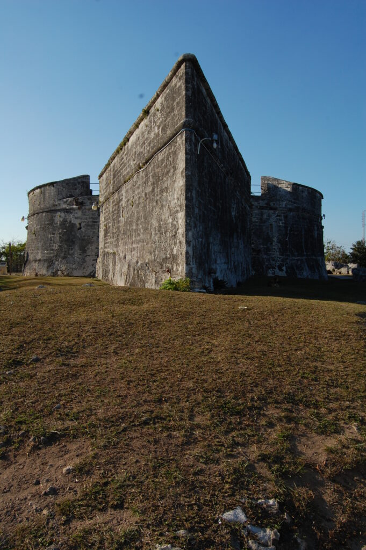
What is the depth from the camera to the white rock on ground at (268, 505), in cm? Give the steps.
Edge pixels: (257, 500), (278, 510)
True size parallel to the image plane ≈ 14.2 cm
Size in pixels = √((278 - 257)² + (510 - 500)²) = 23 px
Focal length ≈ 350 px
Depth = focal length × true size / size in pixels = 350 × 14.2 / 23 = 216.1 cm
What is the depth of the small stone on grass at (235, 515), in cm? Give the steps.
Edge pixels: (221, 516), (246, 516)
True size parallel to the image plane ≈ 14.4 cm
Size in pixels = 246 - 221 = 25 px
Depth = focal length × true size / size in pixels = 350 × 14.4 / 25 = 201.6 cm
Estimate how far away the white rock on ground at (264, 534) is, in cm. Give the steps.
Edge pixels: (246, 530), (279, 536)
True size parallel to the image plane ≈ 19.0 cm
Size in pixels = √((279 - 246)² + (536 - 530)²) = 34 px
Depth = focal length × true size / size in pixels = 350 × 19.0 / 34 = 195.6 cm
